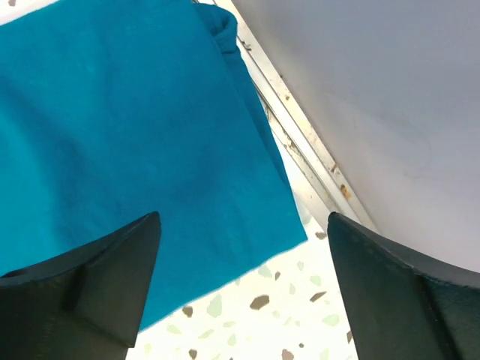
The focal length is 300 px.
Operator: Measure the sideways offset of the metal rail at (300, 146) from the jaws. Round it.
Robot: right 5 cm
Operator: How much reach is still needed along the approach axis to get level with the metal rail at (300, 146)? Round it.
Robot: 9 cm
